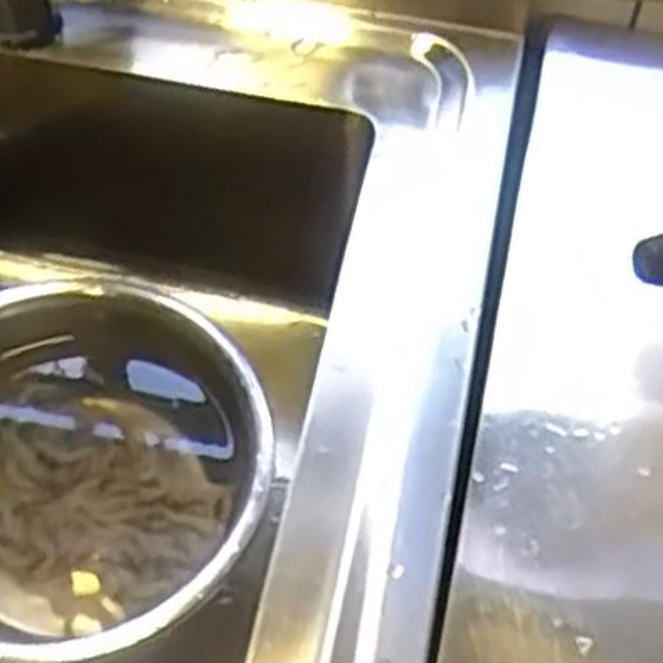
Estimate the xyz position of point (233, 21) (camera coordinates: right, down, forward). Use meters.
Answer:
(-0.063, -0.198, 0.717)

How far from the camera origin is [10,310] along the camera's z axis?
746 mm

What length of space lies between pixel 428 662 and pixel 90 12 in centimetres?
45.5

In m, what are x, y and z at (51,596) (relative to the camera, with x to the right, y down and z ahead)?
(-0.178, 0.168, 0.734)

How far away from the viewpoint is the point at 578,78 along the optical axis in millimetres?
725

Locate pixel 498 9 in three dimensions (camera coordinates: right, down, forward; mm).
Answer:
(103, -198, 686)

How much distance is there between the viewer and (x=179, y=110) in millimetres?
746

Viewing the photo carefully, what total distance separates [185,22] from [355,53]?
0.111m

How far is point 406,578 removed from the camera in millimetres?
539

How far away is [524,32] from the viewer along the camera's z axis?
2.278ft

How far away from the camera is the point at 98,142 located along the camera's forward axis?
2.746ft

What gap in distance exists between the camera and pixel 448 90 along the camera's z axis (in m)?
0.692

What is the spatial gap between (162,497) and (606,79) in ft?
1.296

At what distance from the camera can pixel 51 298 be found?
0.750 metres

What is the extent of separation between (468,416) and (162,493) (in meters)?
0.259

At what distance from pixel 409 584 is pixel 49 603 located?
0.968ft

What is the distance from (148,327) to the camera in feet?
2.479
